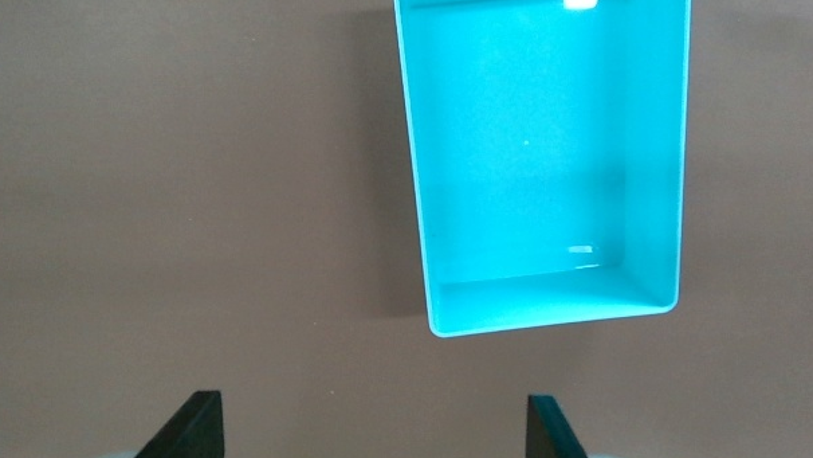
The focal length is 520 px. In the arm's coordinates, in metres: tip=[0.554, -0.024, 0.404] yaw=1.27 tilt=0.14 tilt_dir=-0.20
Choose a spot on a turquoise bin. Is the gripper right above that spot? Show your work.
Turquoise bin: pixel (546, 70)
Where the gripper would land: (394, 176)
Error right in the image ≈ 0.157 m
Error up in the image ≈ 0.107 m
Image right, in the arm's axes = (cos(yaw), sin(yaw)) = (cos(1.27), sin(1.27)) = (0.296, 0.955)
Image up, in the arm's axes = (-sin(yaw), cos(yaw)) = (-0.955, 0.296)
Move = error right × image right + error up × image up = 0.157 × (0.296, 0.955) + 0.107 × (-0.955, 0.296) = (-0.056, 0.182) m
Target = tip + move = (0.554, -0.024) + (-0.056, 0.182) = (0.498, 0.158) m
Length of the move = √((-0.056)² + 0.182²) = 0.190 m
Lined up (within 0.02 m)? 0.190 ≥ 0.02, so no
